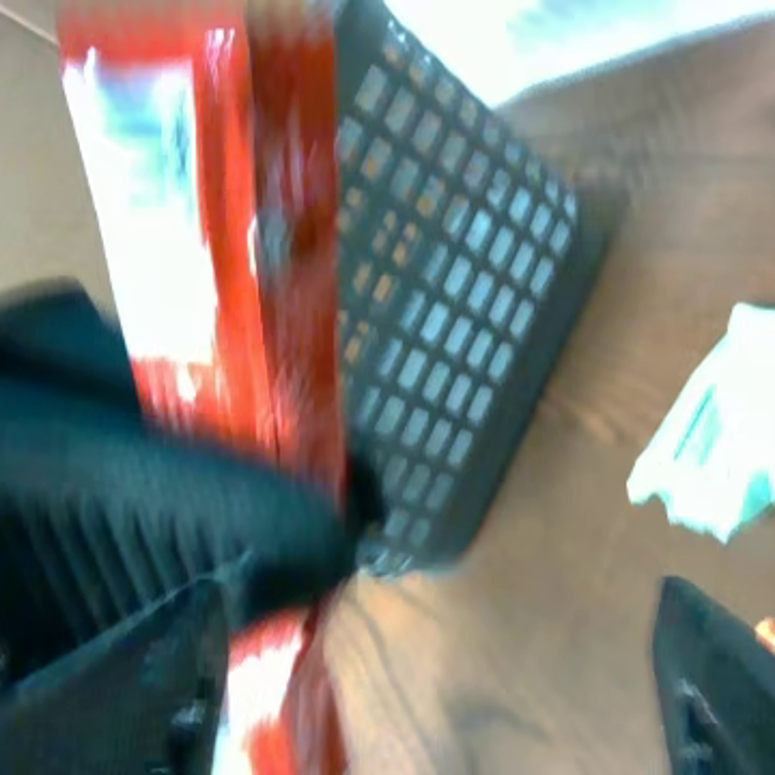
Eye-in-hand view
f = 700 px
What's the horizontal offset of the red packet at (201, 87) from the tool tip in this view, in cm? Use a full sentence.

To be in line with the red packet at (201, 87), the fingertips should slide 2.6 centimetres to the left.

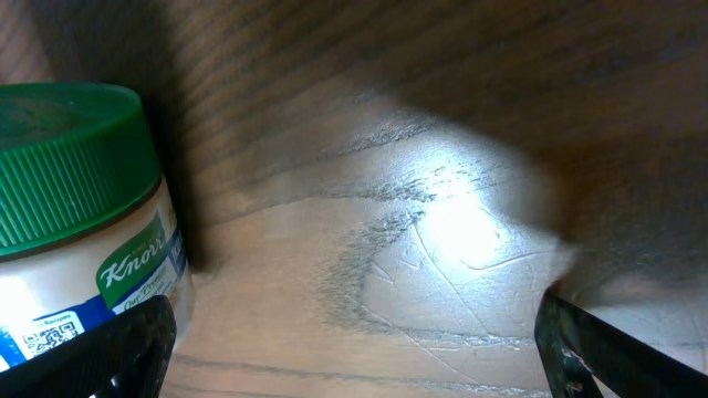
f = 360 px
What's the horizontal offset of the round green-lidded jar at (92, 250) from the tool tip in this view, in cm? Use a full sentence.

To be in line with the round green-lidded jar at (92, 250), the fingertips should slide 6.1 centimetres to the left.

